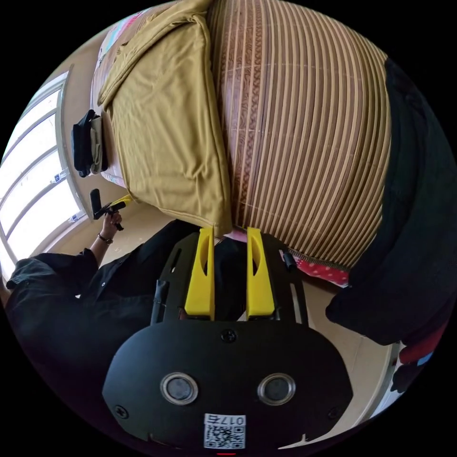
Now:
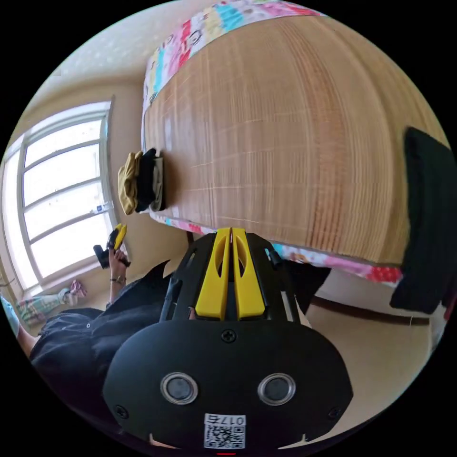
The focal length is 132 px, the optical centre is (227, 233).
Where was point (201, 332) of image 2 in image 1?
on the gripper
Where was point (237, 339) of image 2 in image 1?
on the gripper
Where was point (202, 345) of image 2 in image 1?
on the gripper
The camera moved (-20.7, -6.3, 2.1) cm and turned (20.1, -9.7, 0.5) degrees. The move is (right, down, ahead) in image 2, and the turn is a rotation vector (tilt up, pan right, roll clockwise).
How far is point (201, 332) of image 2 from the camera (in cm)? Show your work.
Same point in image 1: it moves with the camera, so can't triangulate
Depth by eye ≈ 4.5 cm
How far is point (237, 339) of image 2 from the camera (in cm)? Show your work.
Same point in image 1: it moves with the camera, so can't triangulate
Depth by eye ≈ 4.2 cm
